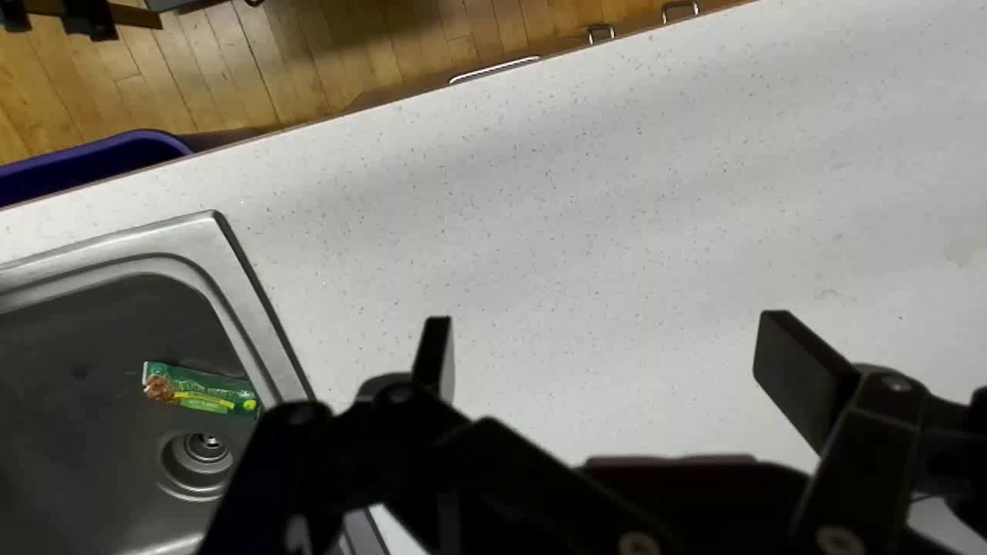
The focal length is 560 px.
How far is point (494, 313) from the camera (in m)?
0.54
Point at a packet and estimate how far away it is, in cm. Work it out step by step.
Position in the image: (203, 389)
Edge pixels: (197, 410), (204, 371)
Size in pixels = √((204 − 197)² + (410 − 371)²) = 40 px
Real size ≈ 4.5 cm
Depth = focal length × real size ÷ size in pixels = 560 × 4.5 ÷ 40 = 63.0 cm
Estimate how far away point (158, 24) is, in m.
1.10
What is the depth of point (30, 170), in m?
0.77
